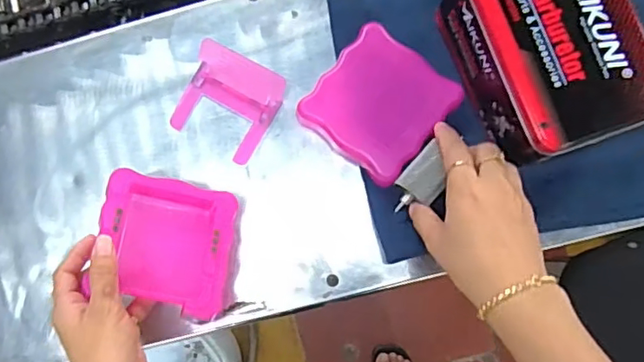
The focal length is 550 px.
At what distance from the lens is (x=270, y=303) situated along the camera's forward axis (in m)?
0.48

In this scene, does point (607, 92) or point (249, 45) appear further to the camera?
point (249, 45)

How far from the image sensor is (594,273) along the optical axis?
74.9 cm

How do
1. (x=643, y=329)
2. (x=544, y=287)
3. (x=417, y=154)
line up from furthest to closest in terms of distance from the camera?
(x=643, y=329), (x=417, y=154), (x=544, y=287)

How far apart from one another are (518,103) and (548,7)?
0.229 ft

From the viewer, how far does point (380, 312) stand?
127.8cm

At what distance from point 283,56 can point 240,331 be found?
0.81m

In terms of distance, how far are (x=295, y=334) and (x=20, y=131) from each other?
829 millimetres

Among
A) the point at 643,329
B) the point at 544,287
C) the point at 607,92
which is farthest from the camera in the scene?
the point at 643,329

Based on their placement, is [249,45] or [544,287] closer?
[544,287]

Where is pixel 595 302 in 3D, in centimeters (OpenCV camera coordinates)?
(34.4, 15.7, 74.7)

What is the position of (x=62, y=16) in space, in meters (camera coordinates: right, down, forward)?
(-0.260, -0.165, 0.536)

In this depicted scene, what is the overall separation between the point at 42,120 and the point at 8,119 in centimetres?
3.3

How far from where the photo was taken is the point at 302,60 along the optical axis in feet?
1.68

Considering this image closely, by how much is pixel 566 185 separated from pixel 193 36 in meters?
0.35

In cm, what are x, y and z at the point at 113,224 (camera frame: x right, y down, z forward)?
(-16.5, 3.4, 41.8)

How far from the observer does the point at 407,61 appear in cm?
47.9

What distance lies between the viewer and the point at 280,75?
507 mm

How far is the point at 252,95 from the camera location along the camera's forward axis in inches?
19.76

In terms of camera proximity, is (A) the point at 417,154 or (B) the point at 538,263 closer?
(B) the point at 538,263

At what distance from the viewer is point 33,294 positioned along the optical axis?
0.48m

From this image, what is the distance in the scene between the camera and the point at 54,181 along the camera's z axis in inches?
19.37

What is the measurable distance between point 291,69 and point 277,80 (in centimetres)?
1.6
